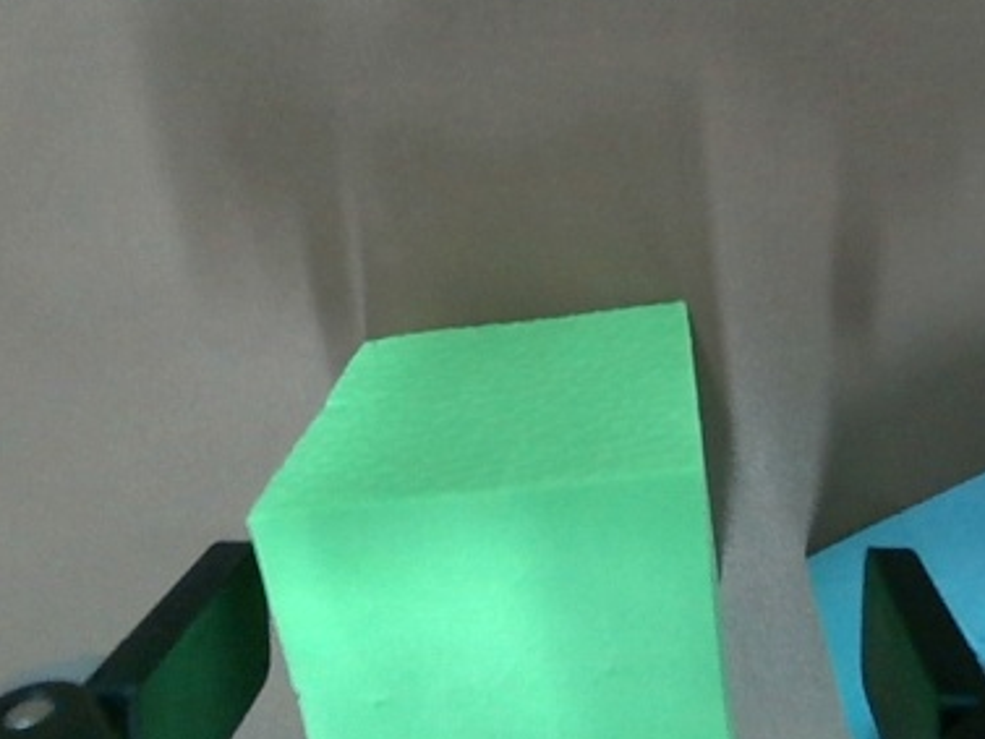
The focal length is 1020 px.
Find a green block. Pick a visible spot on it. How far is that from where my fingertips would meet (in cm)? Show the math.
Where the fingertips would meet: at (563, 605), depth ≈ 16.4 cm
Green block: at (482, 531), depth ≈ 13.0 cm
Forward = object depth - fingertip depth = 13.0 - 16.4 = -3.4 cm
Right of the fingertips ≈ -0.8 cm
Down from the fingertips ≈ -2.2 cm
Straight-line distance = √(forward² + right² + down²) = √((-3.4)² + (-0.8)² + (-2.2)²) = 4.1 cm
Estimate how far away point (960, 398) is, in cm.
18.8
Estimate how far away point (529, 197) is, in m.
0.18
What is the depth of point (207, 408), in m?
0.19
